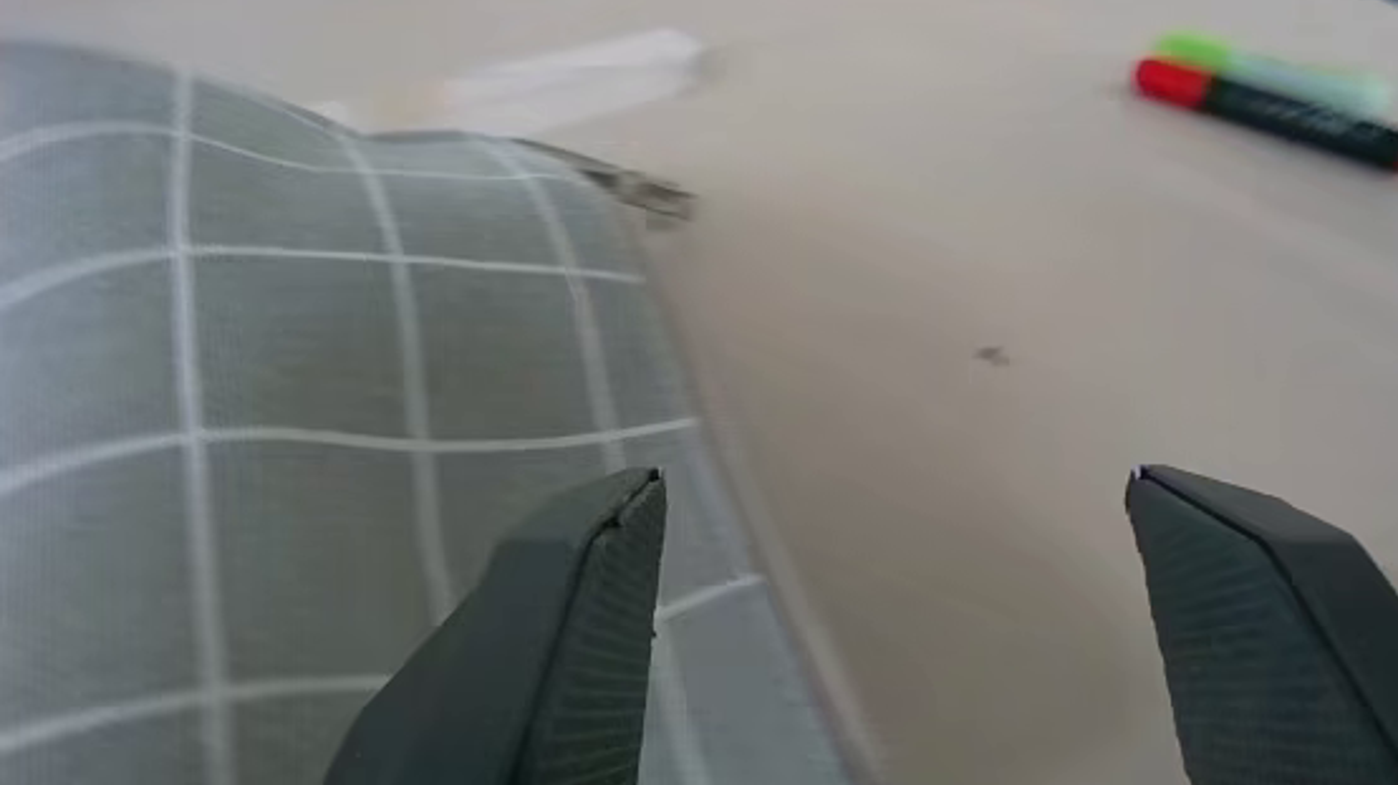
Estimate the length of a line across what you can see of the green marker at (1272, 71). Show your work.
Real size ≈ 10.7 cm
Edge pixels: (1159, 43), (1389, 101)
Apparent size = √((1389 − 1159)² + (101 − 43)²) = 237 px
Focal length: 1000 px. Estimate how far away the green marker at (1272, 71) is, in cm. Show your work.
Distance from the camera = focal length × real size ÷ apparent size = 1000 × 10.7 ÷ 237 = 45.1 cm
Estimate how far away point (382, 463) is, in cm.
15.7
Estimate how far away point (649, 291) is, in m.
0.218
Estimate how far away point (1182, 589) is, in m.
0.094
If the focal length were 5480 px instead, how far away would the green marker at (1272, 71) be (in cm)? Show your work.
Distance from the camera = focal length × real size ÷ apparent size = 5480 × 10.7 ÷ 237 = 247.4 cm
